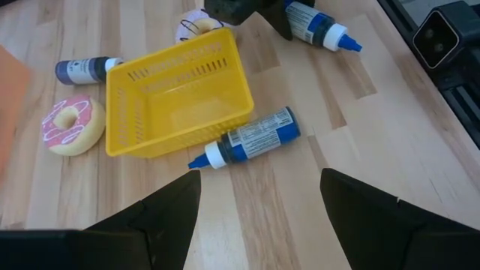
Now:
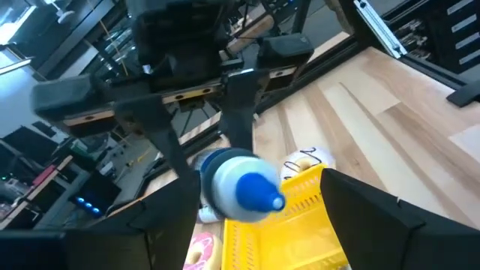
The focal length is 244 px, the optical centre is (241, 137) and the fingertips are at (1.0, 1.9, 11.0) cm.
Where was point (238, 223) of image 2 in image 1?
[124, 86]
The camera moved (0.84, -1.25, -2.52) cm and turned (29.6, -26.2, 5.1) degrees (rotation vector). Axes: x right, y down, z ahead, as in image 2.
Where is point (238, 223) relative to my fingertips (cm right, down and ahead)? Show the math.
Match in image 1: (124, 86)
Lens distortion: small
With the camera's turn undone = (124, 86) rotated by (-29.6, 26.2, -5.1) degrees = (246, 221)
Parallax in x = 246 - 238 = 8 px, too small to triangulate
Depth ≈ 34.0 cm
Right of the camera = (x - centre x) · depth / focal length = (238 - 241) · 34.0 / 244 = -0.4 cm
Down from the camera = (y - centre y) · depth / focal length = (223 - 137) · 34.0 / 244 = 12.0 cm
Offset = (right, down, depth) - fingertips = (-0.4, 12.0, 34.0) - (1.0, 1.9, 11.0) = (-1.4, 10.1, 23.0) cm
Between the fingers? no
